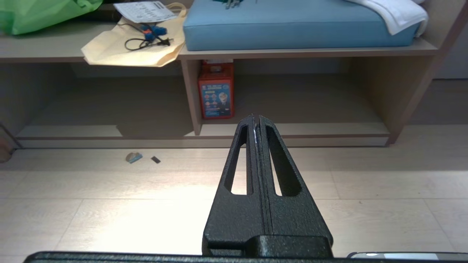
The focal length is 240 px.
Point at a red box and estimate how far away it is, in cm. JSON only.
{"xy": [215, 81], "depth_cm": 92.6}
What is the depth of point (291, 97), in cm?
114.2
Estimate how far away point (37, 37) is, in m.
0.87
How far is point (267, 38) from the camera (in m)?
0.73
